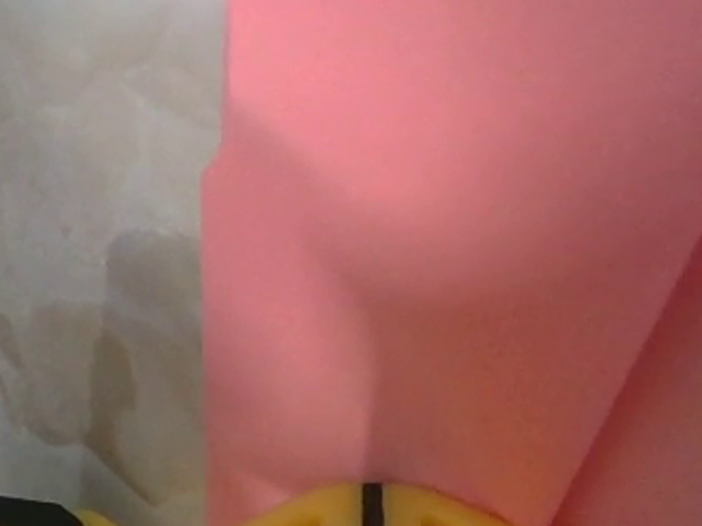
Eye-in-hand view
(1) Depth reading at point x=355, y=256?
1: 89 millimetres 2: 46 millimetres
Solution: 1: 89 millimetres
(2) What's the camera depth reading for the folded pink paper at x=544, y=9?
1: 26 millimetres 2: 42 millimetres 3: 69 millimetres
Solution: 3: 69 millimetres
(3) For this image, determine the depth of point x=13, y=52.
1: 64 millimetres 2: 120 millimetres 3: 35 millimetres 4: 223 millimetres
Solution: 2: 120 millimetres
(4) Quick one: depth of point x=557, y=265?
1: 74 millimetres 2: 204 millimetres 3: 123 millimetres 4: 337 millimetres
Solution: 1: 74 millimetres
(5) Estimate the camera's range to point x=557, y=271.
1: 114 millimetres 2: 74 millimetres 3: 176 millimetres
Solution: 2: 74 millimetres
(6) Point x=398, y=273 — depth?
1: 86 millimetres 2: 46 millimetres
Solution: 1: 86 millimetres
